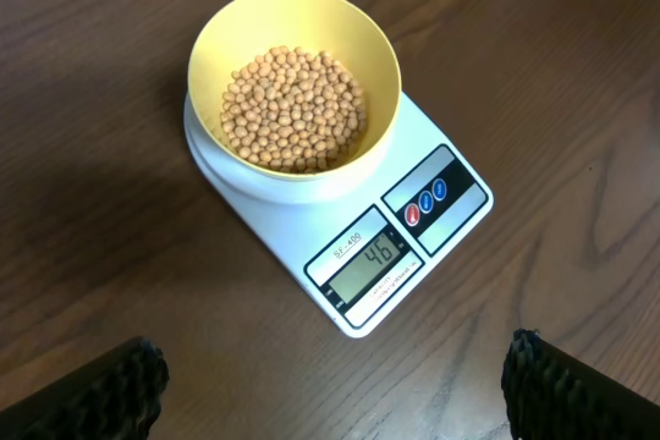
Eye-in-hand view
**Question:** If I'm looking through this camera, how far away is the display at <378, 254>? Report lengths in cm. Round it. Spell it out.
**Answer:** twenty-seven centimetres

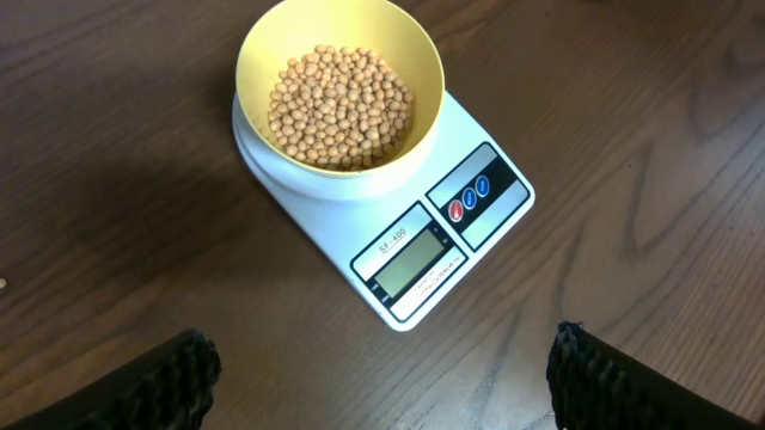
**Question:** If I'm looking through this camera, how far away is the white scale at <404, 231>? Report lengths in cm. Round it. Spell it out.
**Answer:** twenty-seven centimetres

